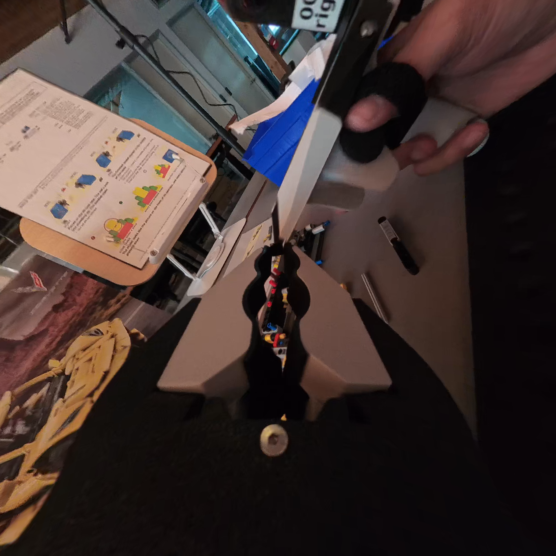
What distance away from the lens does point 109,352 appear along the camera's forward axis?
1.193 feet

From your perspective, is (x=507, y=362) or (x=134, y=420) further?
(x=507, y=362)

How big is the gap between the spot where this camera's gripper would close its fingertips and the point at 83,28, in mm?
5262

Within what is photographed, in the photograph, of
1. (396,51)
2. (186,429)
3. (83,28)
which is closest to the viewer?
(186,429)

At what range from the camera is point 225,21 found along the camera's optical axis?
451.3 cm

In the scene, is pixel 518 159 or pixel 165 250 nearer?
pixel 518 159

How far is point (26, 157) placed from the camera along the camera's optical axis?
0.44 meters

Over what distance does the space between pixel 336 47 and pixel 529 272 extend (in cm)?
15.5

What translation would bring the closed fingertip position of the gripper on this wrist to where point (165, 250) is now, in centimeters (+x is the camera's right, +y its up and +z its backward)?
(-22.1, 4.0, -30.5)

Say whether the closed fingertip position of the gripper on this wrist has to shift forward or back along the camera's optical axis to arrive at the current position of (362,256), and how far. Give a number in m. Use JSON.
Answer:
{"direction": "forward", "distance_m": 0.079}

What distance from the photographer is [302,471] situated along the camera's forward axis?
0.149 ft

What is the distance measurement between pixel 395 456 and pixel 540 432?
8.5cm

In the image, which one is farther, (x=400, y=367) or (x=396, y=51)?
(x=396, y=51)

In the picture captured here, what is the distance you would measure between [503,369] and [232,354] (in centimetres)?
11.9

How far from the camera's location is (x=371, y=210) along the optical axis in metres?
0.26

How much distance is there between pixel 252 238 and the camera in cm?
48.6

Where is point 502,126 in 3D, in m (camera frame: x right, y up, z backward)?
(0.160, 0.108, -0.166)

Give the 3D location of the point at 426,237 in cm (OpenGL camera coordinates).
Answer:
(12.0, 3.3, -18.9)

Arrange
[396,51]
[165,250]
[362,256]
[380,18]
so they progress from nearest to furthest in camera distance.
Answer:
[380,18], [396,51], [362,256], [165,250]

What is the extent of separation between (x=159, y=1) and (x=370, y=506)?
6346 millimetres

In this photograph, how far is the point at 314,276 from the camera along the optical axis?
0.355 ft

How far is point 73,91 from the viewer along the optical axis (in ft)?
10.19

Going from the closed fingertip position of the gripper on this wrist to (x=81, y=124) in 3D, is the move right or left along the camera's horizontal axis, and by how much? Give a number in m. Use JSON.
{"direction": "left", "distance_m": 0.408}

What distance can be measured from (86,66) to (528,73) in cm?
497.4

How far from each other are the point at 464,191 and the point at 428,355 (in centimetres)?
13.5

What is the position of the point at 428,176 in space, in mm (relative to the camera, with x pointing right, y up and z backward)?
(142, 96, -221)

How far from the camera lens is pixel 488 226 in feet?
0.46
